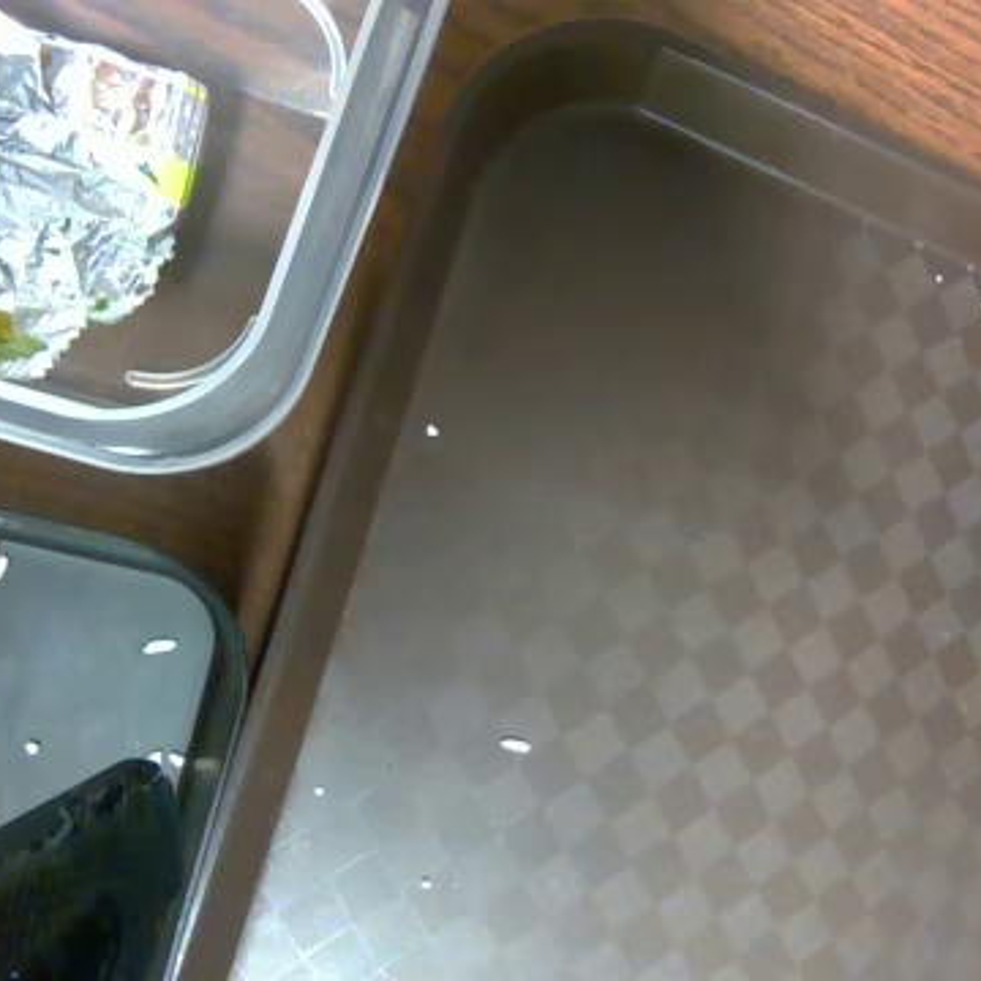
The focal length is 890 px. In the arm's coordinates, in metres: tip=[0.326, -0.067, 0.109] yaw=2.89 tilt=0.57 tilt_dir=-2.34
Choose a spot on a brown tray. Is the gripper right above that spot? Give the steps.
Brown tray: at (758, 382)
Spot straight below the gripper: (427, 654)
Gap right in the picture ≈ 0.085 m
Gap up in the picture ≈ 0.067 m
Picture right, in the arm's axes = (cos(yaw), sin(yaw)) = (cos(2.89), sin(2.89)) = (-0.969, 0.249)
Picture up, in the arm's axes = (-sin(yaw), cos(yaw)) = (-0.249, -0.969)
Move = gap right × picture right + gap up × picture up = 0.085 × (-0.969, 0.249) + 0.067 × (-0.249, -0.969) = (-0.099, -0.044) m
Target = tip + move = (0.326, -0.067) + (-0.099, -0.044) = (0.227, -0.111) m
Distance to move = √((-0.099)² + (-0.044)²) = 0.108 m
Lined up (within 0.02 m)? 0.108 ≥ 0.02, so no
